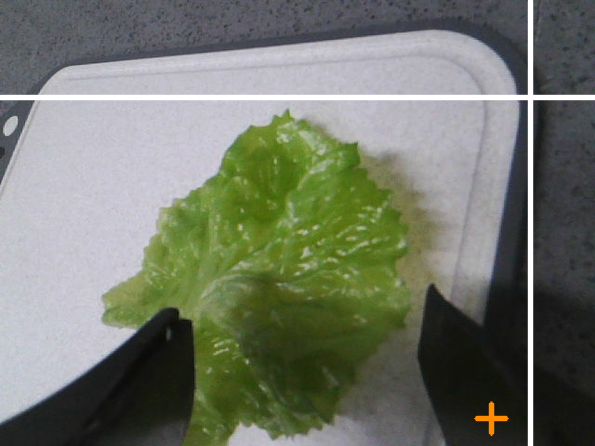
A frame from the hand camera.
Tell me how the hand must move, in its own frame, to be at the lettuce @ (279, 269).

Move the gripper 0.8cm left, 0.3cm up and 3.0cm forward.

